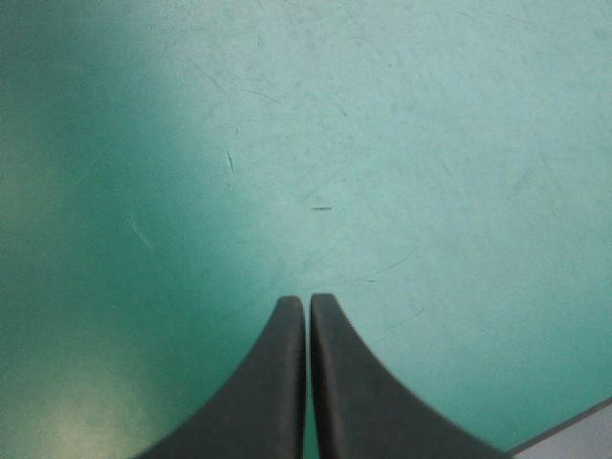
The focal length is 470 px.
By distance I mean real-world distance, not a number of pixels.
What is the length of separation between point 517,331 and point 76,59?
252 mm

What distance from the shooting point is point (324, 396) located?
82 millimetres

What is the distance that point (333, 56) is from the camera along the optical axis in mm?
249

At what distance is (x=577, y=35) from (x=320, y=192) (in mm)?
164

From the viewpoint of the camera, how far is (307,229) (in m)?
0.22

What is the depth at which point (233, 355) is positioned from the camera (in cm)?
20.9

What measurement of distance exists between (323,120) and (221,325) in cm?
11.1

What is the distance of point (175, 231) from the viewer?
0.731 ft

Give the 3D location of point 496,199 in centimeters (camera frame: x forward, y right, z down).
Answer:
(23.1, 9.4, -0.3)

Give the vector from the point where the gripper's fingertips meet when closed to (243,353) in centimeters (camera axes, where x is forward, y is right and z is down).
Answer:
(8.9, -2.8, 3.4)

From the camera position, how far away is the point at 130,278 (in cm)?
21.6

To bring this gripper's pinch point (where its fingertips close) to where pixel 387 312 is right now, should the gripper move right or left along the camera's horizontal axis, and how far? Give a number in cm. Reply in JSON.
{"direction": "right", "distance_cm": 3.7}

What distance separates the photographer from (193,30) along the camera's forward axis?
25.1 centimetres

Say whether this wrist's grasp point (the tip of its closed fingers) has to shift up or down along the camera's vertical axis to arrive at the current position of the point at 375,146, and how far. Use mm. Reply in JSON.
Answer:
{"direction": "up", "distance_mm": 61}

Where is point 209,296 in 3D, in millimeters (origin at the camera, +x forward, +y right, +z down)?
(215, -42, 41)

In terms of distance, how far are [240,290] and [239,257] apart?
0.049ft

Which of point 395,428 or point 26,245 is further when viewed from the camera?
point 26,245

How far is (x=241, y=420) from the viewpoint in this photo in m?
0.07

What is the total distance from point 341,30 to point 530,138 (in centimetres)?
11.2

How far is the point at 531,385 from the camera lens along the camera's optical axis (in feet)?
0.68

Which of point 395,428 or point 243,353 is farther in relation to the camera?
point 243,353

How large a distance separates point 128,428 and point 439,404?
132 mm

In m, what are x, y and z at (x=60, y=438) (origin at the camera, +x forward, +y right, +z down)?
(0.199, -0.100, 0.097)

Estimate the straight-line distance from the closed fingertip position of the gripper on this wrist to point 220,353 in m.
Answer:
0.10
